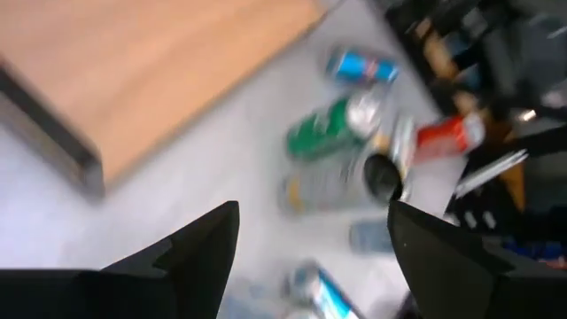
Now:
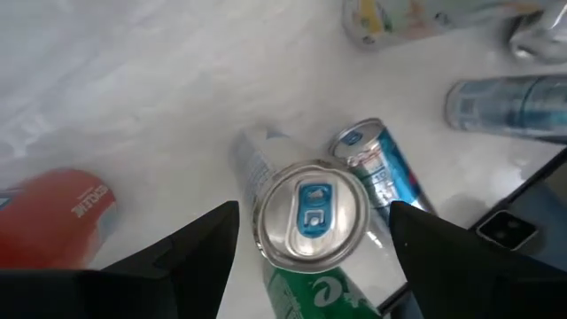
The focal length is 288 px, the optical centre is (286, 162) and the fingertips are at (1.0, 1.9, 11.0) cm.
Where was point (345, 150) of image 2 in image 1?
[297, 287]
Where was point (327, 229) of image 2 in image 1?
out of view
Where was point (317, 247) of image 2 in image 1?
out of view
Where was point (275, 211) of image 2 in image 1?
out of view
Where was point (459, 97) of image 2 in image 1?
[357, 234]
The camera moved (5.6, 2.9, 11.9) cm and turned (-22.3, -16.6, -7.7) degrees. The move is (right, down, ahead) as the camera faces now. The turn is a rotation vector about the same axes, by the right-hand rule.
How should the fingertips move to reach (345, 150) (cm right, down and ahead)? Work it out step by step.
In image 1: (297, 287)
Lens distortion: small
With the camera's turn undone = (297, 287) rotated by (22.3, 16.6, 7.7) degrees = (371, 176)
Disparity in x = 371 - 345 = 26 px
Pixels from centre = 371 - 286 = 85 px
Depth = (focal length · move right - pixels from centre · move ahead) / disparity = (288 · 5.6 - 85 · 11.9) / 26 = (1612.8 - 1011.5) / 26 = 601.3 / 26 = 23.1 cm
Right of the camera = (x - centre x) · depth / focal length = (345 - 286) · 23.1 / 288 = 4.7 cm
Down from the camera = (y - centre y) · depth / focal length = (150 - 162) · 23.1 / 288 = -1.0 cm
Offset = (right, down, depth) - fingertips = (4.7, -1.0, 23.1) - (1.0, 1.9, 11.0) = (3.7, -2.9, 12.1) cm
Between the fingers? no
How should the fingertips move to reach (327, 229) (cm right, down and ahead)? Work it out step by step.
In image 1: out of view, so can't triangulate
Depth ≈ 13.3 cm
Right of the camera = (x - centre x) · depth / focal length = (327 - 286) · 13.3 / 288 = 1.9 cm
Down from the camera = (y - centre y) · depth / focal length = (229 - 162) · 13.3 / 288 = 3.1 cm
Offset = (right, down, depth) - fingertips = (1.9, 3.1, 13.3) - (1.0, 1.9, 11.0) = (0.9, 1.2, 2.3) cm
Between the fingers? no
